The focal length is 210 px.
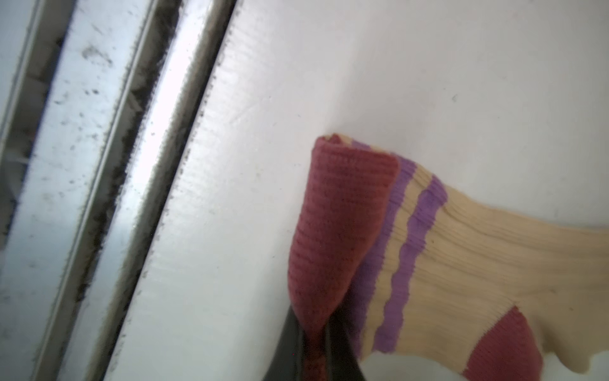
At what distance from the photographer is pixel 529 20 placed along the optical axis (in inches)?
3.95

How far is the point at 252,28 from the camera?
0.083 meters

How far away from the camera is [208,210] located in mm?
90

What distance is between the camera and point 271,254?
0.098m

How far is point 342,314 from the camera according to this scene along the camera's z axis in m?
0.101

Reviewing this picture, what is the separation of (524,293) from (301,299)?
0.131m

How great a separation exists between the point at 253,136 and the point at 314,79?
3.4cm

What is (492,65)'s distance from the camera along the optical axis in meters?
0.101

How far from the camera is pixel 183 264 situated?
92 mm

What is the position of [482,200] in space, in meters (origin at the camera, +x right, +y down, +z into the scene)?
(0.089, 0.007, 0.111)

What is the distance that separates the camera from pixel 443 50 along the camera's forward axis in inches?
3.77

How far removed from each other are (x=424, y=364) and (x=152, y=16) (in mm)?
201

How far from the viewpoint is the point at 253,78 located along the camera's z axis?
0.280 ft

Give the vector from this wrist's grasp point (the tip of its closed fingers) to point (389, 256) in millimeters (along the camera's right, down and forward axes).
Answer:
(38, -19, 7)

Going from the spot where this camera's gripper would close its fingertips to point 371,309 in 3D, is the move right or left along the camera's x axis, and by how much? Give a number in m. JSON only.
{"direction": "right", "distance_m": 0.030}

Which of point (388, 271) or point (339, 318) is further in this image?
point (388, 271)

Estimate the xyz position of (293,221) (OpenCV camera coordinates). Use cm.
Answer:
(-0.8, 1.5, 9.7)

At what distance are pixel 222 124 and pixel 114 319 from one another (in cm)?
9.1

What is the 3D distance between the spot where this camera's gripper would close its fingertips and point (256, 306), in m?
0.026

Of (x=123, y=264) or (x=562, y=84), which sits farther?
(x=562, y=84)

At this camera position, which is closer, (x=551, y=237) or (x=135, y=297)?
(x=135, y=297)

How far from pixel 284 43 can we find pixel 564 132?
151 millimetres

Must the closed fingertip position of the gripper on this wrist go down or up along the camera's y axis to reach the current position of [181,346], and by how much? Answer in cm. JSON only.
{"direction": "down", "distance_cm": 1.8}

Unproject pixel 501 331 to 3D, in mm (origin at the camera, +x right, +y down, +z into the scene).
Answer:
(104, 75, 117)

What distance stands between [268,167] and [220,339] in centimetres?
8.0
